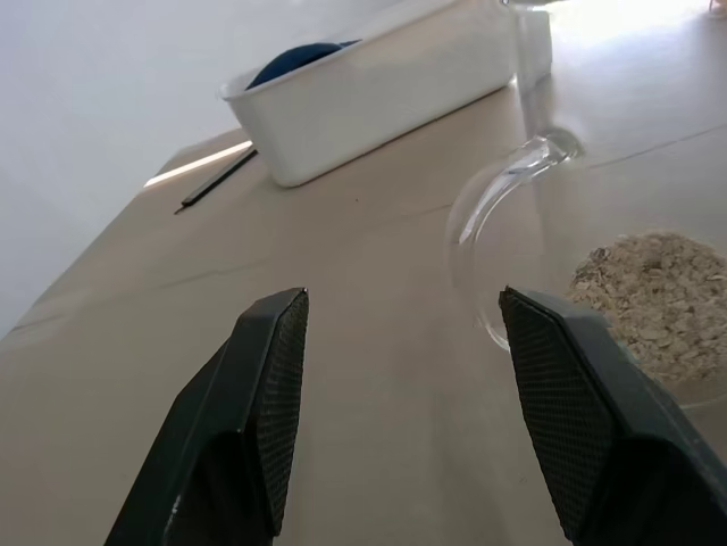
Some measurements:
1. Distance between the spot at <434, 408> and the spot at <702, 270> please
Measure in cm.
9.0
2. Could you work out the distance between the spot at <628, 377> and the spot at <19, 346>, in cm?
40.3
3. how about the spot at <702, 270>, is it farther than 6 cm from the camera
Yes
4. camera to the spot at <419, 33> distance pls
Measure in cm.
31.8
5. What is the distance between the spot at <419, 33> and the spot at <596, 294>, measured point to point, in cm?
24.7
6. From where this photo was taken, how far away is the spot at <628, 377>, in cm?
6.3
